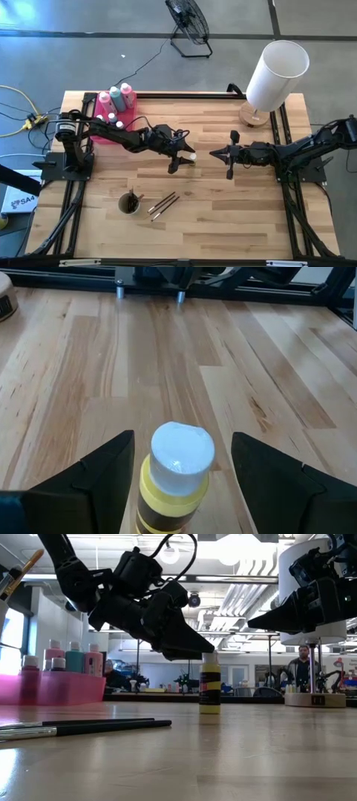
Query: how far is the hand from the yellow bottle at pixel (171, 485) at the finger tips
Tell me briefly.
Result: About 0.018 m.
